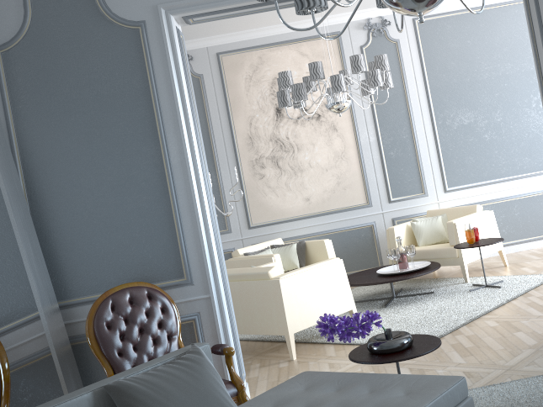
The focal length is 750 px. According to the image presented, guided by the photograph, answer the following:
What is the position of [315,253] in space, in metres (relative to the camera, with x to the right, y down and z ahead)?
(0.42, 0.47, 7.12)

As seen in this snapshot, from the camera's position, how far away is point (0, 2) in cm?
404

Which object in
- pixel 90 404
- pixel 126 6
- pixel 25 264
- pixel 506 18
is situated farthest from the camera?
pixel 506 18

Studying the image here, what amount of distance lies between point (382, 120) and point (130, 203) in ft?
13.5

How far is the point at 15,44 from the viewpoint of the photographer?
404 centimetres

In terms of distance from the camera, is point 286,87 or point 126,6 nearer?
point 126,6

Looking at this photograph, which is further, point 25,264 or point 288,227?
point 288,227

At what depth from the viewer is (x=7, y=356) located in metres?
3.28

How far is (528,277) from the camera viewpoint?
6.19m

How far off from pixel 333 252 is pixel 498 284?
1.62 meters

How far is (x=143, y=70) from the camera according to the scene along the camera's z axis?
4031 millimetres

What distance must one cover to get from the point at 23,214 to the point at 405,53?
4.82m

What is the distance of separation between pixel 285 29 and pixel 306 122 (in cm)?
98

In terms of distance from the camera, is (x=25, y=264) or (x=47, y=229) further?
(x=47, y=229)

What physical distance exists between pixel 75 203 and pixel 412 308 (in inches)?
115

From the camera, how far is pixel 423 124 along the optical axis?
7616 millimetres

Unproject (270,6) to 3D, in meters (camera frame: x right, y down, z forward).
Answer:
(-0.01, -1.12, 4.19)

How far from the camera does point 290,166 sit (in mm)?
7668

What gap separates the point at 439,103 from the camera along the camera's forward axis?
7598 mm

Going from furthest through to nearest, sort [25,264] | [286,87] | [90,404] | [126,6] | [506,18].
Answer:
[506,18] → [286,87] → [126,6] → [25,264] → [90,404]

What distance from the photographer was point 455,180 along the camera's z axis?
7.62m

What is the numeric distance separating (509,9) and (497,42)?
1.21 ft

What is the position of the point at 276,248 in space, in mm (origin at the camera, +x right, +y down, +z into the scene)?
(51, 427, 7167)
